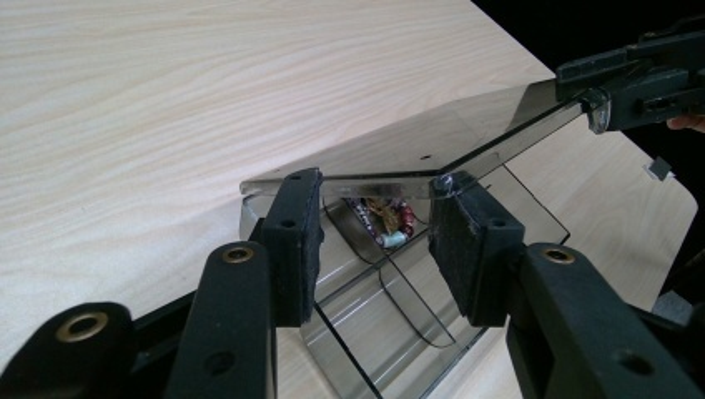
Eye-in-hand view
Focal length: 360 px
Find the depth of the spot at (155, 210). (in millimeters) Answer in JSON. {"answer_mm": 206}
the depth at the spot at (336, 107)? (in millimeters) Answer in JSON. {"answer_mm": 307}
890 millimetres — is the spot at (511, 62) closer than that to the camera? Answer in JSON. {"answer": true}
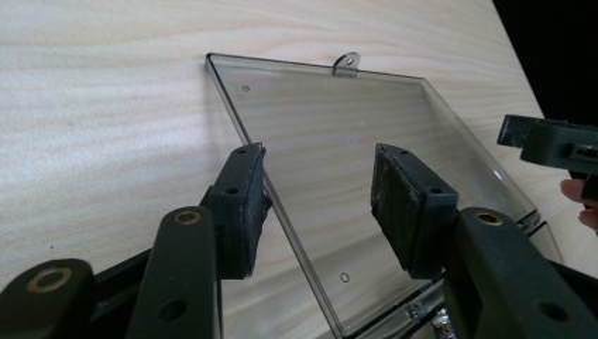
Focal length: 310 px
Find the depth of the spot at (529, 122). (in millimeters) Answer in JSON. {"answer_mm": 217}
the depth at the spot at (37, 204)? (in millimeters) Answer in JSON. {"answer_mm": 89}
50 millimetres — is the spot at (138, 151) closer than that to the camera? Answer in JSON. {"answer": false}
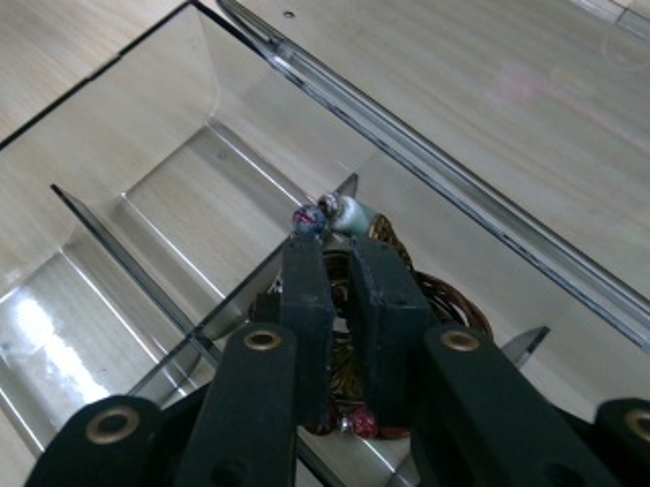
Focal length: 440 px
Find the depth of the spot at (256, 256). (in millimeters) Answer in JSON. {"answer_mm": 136}
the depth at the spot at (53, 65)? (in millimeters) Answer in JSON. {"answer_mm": 163}
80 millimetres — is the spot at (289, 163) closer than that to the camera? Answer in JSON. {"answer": false}
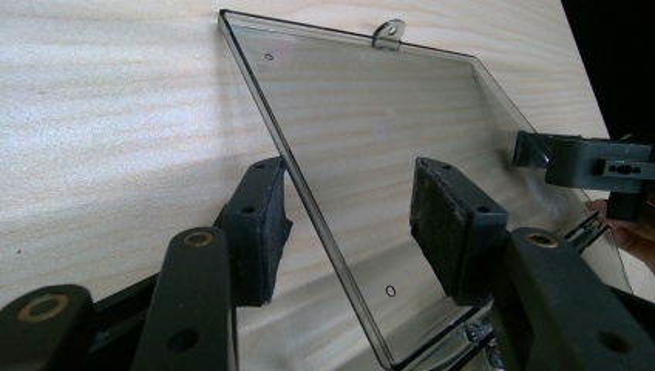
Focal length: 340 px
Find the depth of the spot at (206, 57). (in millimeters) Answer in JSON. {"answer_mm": 113}
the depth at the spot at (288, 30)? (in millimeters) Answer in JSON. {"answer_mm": 138}
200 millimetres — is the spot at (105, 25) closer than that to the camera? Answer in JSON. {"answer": true}
